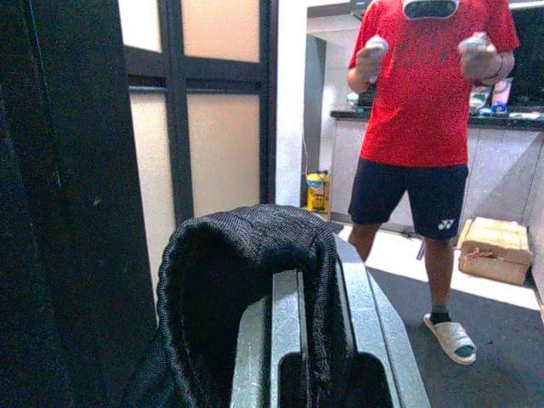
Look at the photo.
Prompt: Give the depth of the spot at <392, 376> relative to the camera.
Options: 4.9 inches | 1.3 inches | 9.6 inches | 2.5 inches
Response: 2.5 inches

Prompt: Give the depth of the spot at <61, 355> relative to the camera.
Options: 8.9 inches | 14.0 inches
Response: 14.0 inches

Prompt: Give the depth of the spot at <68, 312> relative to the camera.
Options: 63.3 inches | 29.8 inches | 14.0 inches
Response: 14.0 inches

